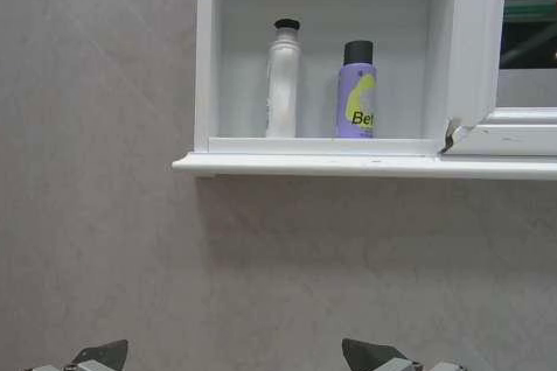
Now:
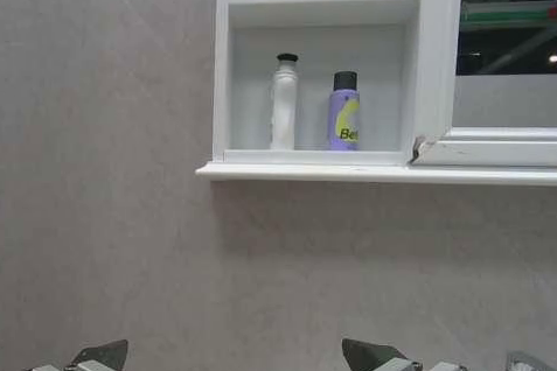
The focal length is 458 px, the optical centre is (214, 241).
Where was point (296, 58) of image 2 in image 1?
[297, 25]
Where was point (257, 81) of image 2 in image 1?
[250, 55]
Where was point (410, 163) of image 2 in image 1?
[441, 153]
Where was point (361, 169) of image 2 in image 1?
[379, 161]
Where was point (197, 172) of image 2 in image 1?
[176, 164]
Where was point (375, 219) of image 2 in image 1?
[393, 223]
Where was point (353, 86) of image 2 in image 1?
[368, 59]
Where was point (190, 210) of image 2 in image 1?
[172, 211]
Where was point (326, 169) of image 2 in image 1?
[334, 161]
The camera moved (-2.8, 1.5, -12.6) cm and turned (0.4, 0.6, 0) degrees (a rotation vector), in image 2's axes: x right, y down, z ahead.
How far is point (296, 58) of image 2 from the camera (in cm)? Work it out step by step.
Same point in image 1: (297, 25)
Lens distortion: small
Corrected for the turn = (297, 25) rotated by (-0.4, -0.6, 0) degrees = (292, 29)
Shift in y = 29 - 58 = -29 px
Pixels from centre = 29 - 241 = -212 px
Depth = (focal length × move down - pixels from centre × move ahead) / shift = (458 × 1.5 - (-212) × (-12.6)) / (-29) = (687 - 2671.2) / (-29) = -1984.2 / (-29) = 68.4 cm
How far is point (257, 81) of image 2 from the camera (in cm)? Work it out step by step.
Same point in image 1: (250, 55)
Lens distortion: small
Corrected for the turn = (250, 55) rotated by (-0.4, -0.6, 0) degrees = (245, 59)
Shift in y = 59 - 81 = -22 px
Pixels from centre = 59 - 241 = -182 px
Depth = (focal length × move down - pixels from centre × move ahead) / shift = (458 × 1.5 - (-182) × (-12.6)) / (-22) = (687 - 2293.2) / (-22) = -1606.2 / (-22) = 73.0 cm
